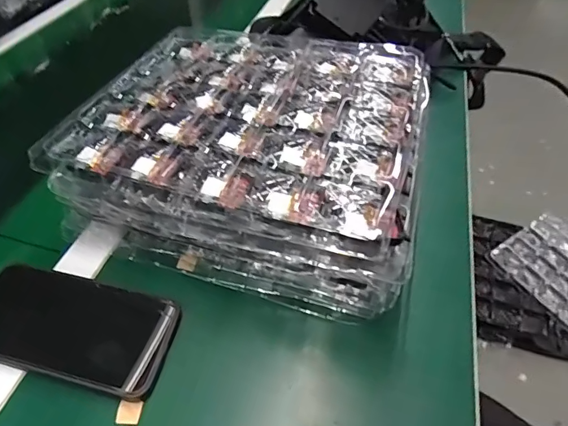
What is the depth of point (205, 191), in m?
0.379
